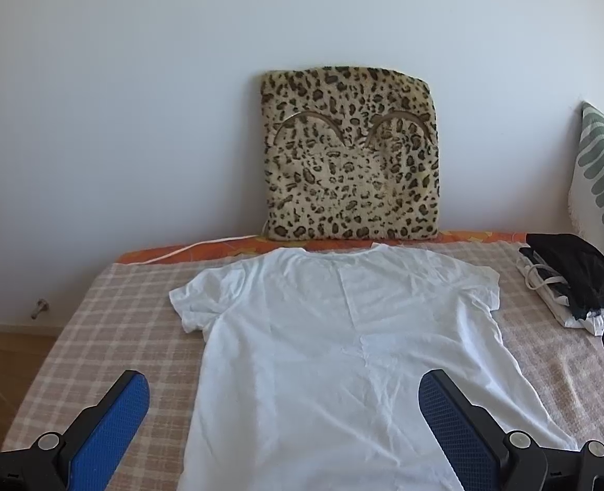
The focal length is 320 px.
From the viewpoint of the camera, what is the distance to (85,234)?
720 mm

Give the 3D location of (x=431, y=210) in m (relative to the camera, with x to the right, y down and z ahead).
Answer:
(0.276, -0.080, 0.645)

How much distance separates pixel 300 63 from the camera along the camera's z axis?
0.595 m

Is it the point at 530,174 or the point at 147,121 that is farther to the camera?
the point at 530,174

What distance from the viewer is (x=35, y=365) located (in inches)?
29.23

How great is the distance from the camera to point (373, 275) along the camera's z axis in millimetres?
531

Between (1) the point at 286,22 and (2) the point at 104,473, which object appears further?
(1) the point at 286,22

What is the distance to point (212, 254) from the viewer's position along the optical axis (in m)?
0.621

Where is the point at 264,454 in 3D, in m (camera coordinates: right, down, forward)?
(-0.034, 0.197, 0.256)

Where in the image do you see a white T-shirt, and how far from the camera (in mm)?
(343, 392), 324 mm

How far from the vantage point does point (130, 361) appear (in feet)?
1.198

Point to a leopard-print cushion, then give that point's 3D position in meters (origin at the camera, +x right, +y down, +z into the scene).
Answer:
(351, 157), at (0.101, -0.180, 0.633)

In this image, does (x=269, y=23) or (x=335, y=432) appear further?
(x=269, y=23)

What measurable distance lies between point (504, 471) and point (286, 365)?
0.330 metres

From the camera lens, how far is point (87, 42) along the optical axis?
1.689ft

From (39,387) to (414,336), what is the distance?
0.533 m

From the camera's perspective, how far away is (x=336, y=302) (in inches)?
18.32

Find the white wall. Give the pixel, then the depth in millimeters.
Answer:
(82,89), 565 millimeters

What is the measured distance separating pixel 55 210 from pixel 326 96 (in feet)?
2.448

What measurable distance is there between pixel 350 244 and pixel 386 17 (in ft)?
1.694
